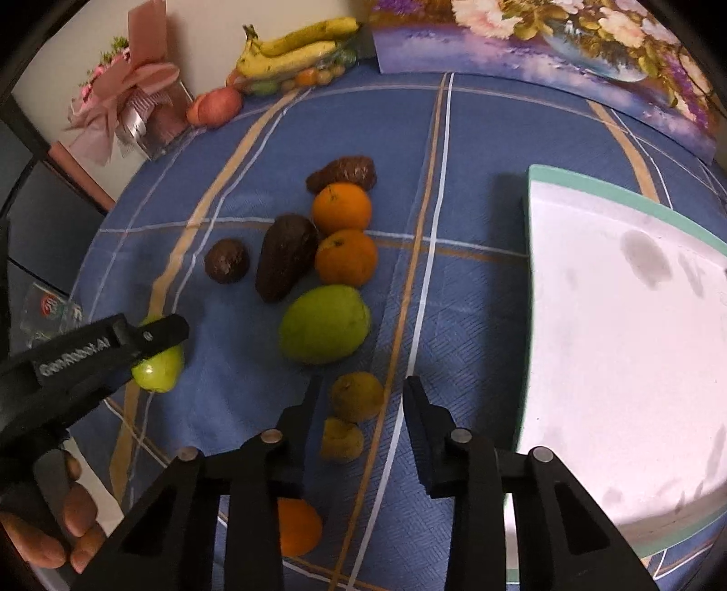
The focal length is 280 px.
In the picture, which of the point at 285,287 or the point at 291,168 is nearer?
the point at 285,287

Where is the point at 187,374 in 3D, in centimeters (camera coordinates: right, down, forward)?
(-13.2, 4.7, 17.7)

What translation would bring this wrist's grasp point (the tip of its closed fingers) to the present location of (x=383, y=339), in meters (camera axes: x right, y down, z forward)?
(0.011, -0.021, 0.024)

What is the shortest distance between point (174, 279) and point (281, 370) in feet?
0.51

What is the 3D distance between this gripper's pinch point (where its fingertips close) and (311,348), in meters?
0.03

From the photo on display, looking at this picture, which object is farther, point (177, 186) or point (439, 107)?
point (177, 186)

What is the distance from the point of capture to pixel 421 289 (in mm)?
159

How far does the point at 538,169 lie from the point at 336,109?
23.6cm

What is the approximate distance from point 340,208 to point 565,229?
0.15 m

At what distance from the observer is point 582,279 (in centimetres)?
13.2

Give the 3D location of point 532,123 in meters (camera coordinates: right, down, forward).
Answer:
(0.166, -0.184, 0.187)

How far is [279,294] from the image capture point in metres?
0.17

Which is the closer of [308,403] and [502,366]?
[308,403]

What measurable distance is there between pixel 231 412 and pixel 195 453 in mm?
103

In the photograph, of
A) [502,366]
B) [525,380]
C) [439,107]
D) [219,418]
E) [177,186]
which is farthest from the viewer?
[177,186]

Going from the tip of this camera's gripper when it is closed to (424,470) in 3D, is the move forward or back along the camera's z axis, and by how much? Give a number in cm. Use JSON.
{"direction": "back", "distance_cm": 5.7}

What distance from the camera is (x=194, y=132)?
37.6cm

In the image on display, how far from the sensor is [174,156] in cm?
36.1

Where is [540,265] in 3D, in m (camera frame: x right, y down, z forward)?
(0.109, -0.028, 0.143)

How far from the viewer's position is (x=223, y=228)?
0.22 meters

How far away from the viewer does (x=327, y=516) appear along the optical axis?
123 millimetres

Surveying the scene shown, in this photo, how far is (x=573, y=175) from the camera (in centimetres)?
12.8

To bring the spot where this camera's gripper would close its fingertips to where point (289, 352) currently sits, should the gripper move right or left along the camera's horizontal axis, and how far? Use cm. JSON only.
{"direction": "left", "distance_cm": 3.9}

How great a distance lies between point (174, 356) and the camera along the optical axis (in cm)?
14.4

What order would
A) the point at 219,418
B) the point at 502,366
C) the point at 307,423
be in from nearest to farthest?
the point at 307,423, the point at 502,366, the point at 219,418

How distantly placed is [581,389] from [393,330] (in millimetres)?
114

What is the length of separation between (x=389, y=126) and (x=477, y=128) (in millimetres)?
83
